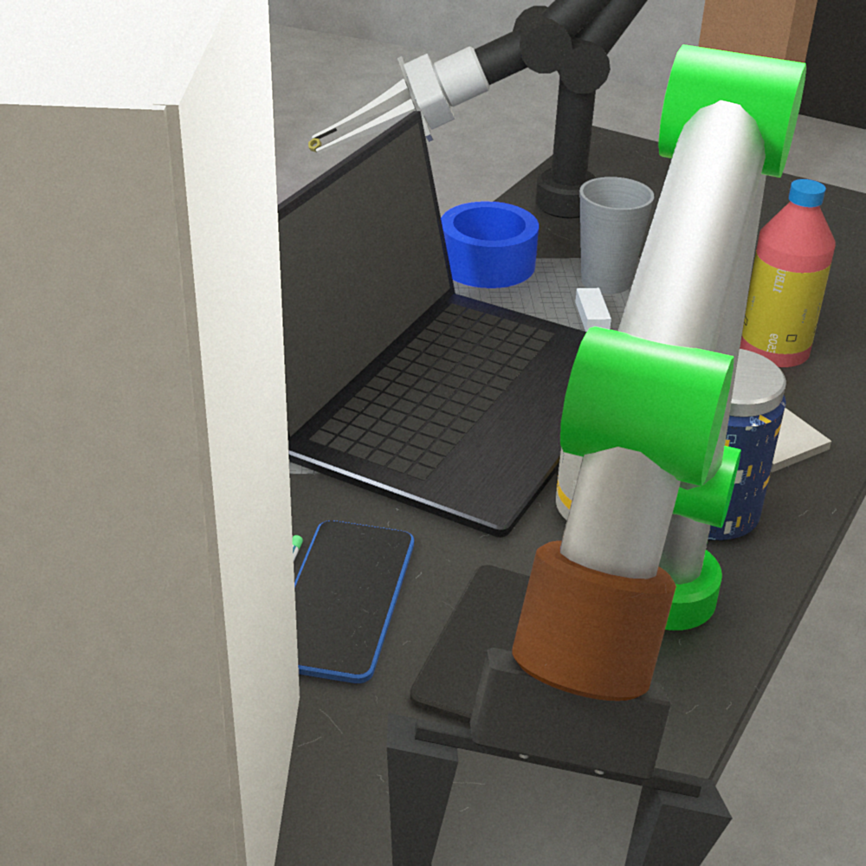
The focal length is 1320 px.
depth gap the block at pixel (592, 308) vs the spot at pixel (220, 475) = 754 millimeters
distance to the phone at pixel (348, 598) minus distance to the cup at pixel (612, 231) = -337 millimeters
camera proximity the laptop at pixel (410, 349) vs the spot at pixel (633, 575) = the spot at pixel (633, 575)
